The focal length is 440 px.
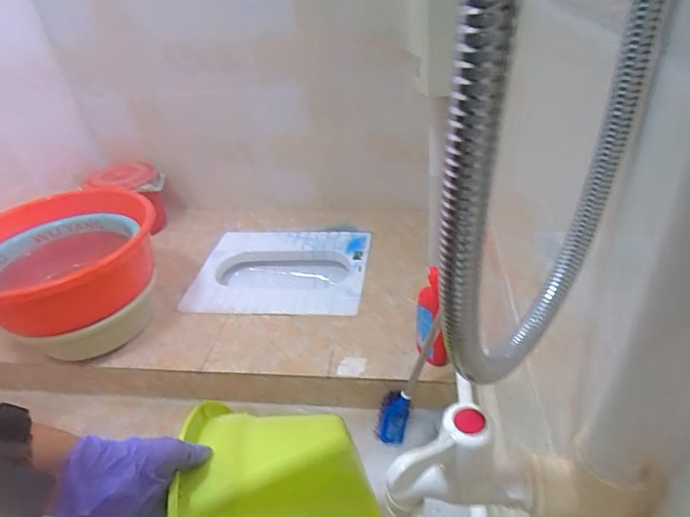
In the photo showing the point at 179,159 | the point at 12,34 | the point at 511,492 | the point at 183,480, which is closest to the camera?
the point at 511,492

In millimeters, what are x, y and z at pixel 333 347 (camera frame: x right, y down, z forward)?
(-27, 207, 1031)

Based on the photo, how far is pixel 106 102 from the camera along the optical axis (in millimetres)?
1419

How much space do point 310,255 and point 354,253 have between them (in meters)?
0.14

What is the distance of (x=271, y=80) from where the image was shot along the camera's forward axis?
137.3 centimetres

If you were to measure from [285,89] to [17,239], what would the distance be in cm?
81.8

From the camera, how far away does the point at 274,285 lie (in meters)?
1.27

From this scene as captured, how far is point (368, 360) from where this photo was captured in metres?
0.98

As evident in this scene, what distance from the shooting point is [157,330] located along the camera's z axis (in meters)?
1.08

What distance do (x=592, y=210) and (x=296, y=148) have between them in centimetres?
132.9

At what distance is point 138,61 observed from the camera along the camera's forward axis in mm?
1364

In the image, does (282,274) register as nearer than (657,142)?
No

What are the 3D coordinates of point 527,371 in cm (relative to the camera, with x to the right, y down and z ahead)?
(22.0, 13.6, 52.1)

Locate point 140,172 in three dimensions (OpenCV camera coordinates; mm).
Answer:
(-623, -265, 1377)

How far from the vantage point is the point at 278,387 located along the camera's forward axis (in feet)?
3.24

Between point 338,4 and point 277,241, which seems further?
point 277,241

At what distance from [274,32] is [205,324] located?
833 millimetres

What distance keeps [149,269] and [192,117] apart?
2.068 feet

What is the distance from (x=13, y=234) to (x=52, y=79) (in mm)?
453

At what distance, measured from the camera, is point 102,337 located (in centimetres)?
105.3

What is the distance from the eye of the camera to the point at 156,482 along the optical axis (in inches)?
15.06

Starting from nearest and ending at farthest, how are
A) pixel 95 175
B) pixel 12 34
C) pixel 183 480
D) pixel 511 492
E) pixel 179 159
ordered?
pixel 511 492 < pixel 183 480 < pixel 12 34 < pixel 95 175 < pixel 179 159

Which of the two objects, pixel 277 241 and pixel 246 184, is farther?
pixel 246 184
